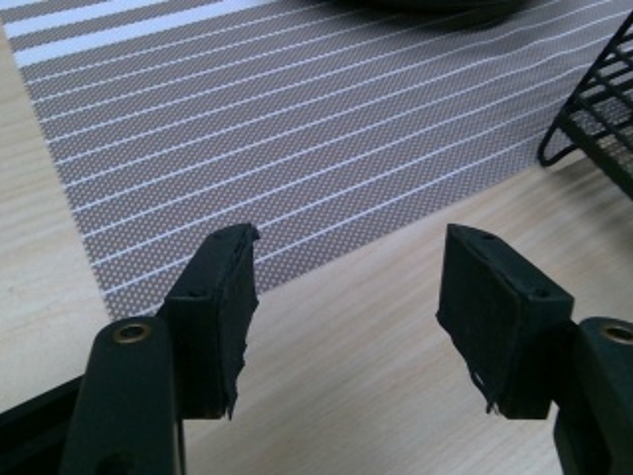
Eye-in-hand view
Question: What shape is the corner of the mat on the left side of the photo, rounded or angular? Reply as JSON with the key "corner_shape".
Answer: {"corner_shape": "angular"}

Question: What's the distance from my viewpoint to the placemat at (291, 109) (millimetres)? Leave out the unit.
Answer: 199

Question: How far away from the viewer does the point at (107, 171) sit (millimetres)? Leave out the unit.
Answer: 175

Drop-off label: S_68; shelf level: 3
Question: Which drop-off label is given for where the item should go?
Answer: The drop-off label is S_68.

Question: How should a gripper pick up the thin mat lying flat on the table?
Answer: Pinch it gently at an edge or corner and lift slowly so that it doesn't drag the things resting on it.

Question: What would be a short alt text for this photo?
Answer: Gripper jaws above a striped mat on a wooden table

